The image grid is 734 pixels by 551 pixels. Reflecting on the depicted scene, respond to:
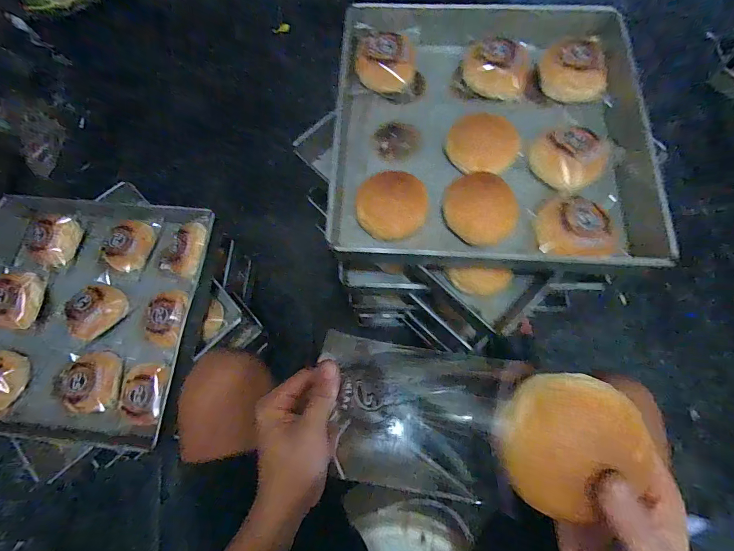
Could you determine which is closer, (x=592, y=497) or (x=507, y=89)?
(x=592, y=497)

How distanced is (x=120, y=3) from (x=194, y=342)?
990 mm

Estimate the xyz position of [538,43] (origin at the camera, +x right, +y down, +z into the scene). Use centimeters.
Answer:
(28.0, -37.8, 56.6)

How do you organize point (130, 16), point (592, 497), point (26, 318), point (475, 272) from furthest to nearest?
point (130, 16) > point (26, 318) > point (475, 272) > point (592, 497)

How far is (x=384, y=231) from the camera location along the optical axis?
467 millimetres

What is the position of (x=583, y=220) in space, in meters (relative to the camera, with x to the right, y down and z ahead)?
(0.271, -0.069, 0.433)

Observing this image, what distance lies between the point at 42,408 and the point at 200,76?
96.4 cm

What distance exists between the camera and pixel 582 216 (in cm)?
43.6

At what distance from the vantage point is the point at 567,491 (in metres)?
0.213

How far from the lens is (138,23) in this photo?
38.47 inches

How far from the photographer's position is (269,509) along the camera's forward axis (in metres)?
0.279

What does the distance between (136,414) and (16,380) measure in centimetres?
22.5

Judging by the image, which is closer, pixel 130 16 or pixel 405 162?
pixel 405 162

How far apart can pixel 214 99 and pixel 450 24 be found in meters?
0.803

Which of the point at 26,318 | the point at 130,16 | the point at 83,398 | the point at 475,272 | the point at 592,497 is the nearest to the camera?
the point at 592,497

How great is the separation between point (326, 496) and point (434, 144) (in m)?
0.537

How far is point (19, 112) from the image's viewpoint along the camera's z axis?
105.8cm

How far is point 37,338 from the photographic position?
0.610 meters

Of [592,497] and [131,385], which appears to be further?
[131,385]

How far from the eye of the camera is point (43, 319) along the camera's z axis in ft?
2.098

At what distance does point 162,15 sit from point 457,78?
0.947m

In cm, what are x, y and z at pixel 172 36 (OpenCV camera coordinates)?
(-57.3, -70.4, 102.3)

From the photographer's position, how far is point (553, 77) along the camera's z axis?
0.535 m
